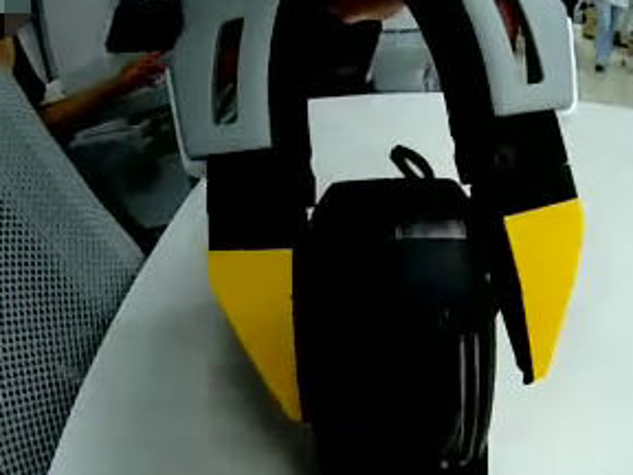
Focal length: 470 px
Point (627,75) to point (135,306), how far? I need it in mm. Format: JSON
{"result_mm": 3784}
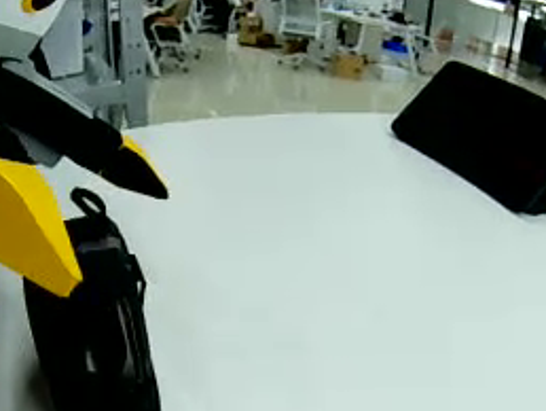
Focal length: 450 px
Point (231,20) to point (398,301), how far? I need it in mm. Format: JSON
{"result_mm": 4961}
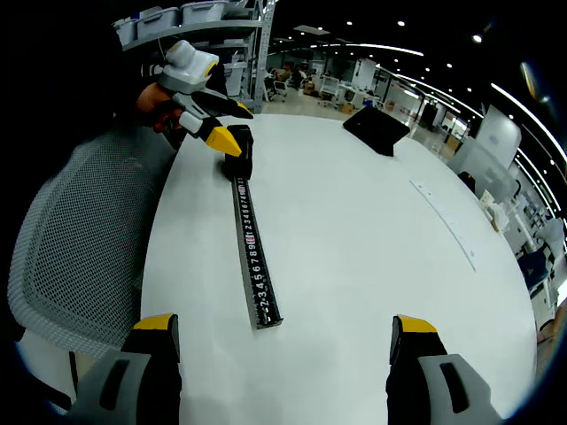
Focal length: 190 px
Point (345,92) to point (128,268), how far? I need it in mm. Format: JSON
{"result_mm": 4634}
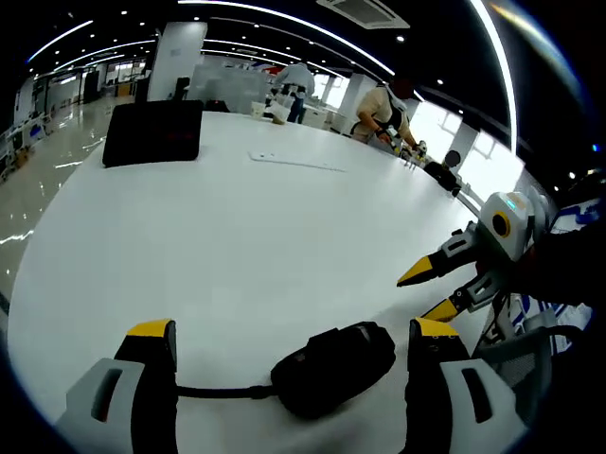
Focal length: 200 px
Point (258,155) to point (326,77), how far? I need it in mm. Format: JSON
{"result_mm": 6855}
